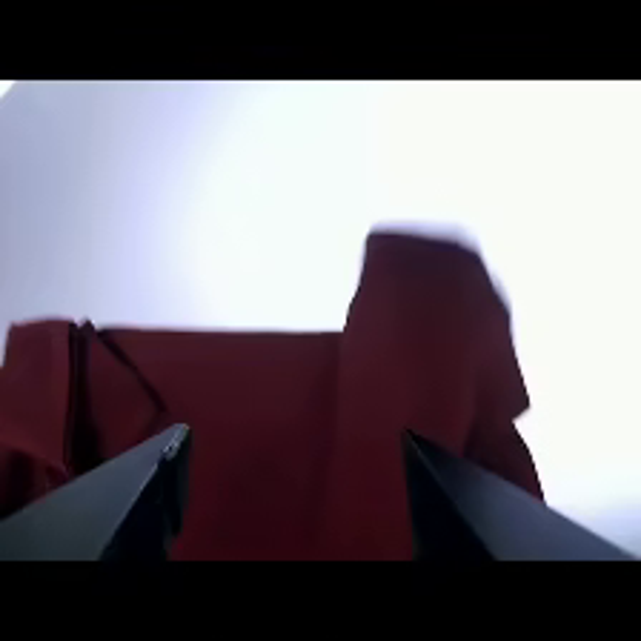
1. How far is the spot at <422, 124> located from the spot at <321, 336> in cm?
11.4 centimeters
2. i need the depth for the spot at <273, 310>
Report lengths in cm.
36.0 centimeters
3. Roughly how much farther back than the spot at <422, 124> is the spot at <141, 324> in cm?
8.6 centimeters
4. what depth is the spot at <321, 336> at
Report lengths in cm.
34.2 centimeters
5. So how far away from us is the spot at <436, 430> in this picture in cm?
29.8 centimeters
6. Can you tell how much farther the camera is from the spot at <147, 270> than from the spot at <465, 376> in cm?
9.8 centimeters
